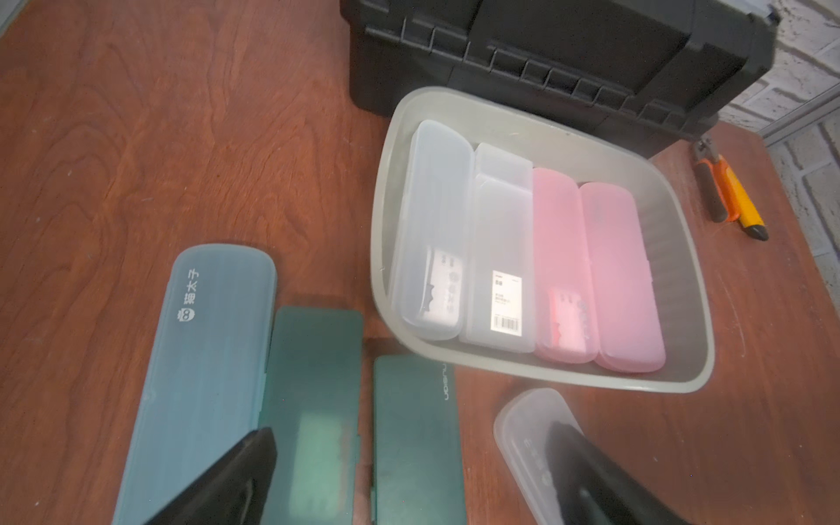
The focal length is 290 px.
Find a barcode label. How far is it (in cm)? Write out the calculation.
Location: (505, 307)
Edge pixels: (506, 273), (506, 333)
Size in the image = 333 − 273 = 60 px
Actual size ≈ 5.5 cm
Depth = focal length × actual size ÷ size in the image = 290 × 5.5 ÷ 60 = 26.6 cm
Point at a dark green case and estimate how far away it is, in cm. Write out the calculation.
Location: (418, 469)
Edge pixels: (374, 440), (460, 440)
Size in the image = 460 − 374 = 86 px
Actual size ≈ 6.8 cm
Depth = focal length × actual size ÷ size in the image = 290 × 6.8 ÷ 86 = 22.9 cm
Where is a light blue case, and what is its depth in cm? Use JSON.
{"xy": [205, 376], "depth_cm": 21.2}
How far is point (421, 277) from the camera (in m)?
0.266
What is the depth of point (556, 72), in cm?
27.8
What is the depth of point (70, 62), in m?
0.277
